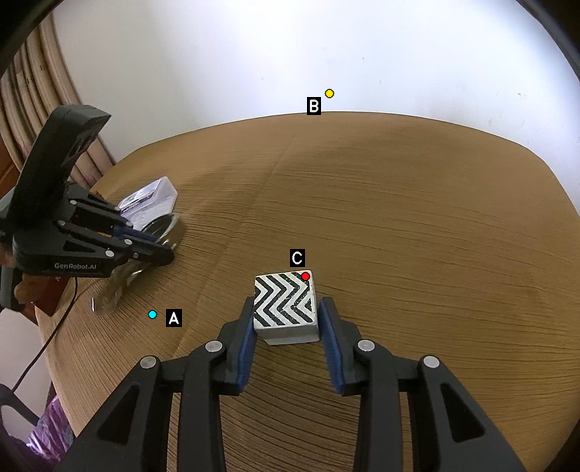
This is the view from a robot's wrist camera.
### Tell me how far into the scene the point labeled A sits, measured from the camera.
163 millimetres

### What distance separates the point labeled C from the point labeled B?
410 millimetres

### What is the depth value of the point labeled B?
363 millimetres

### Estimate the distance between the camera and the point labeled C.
115 millimetres

